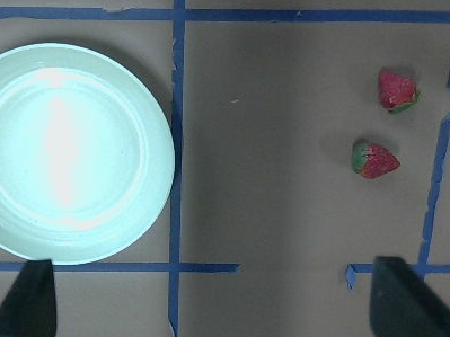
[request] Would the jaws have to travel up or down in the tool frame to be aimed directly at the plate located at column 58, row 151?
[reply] down
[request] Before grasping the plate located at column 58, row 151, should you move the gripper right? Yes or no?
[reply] no
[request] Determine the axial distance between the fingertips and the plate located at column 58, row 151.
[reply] 30 cm
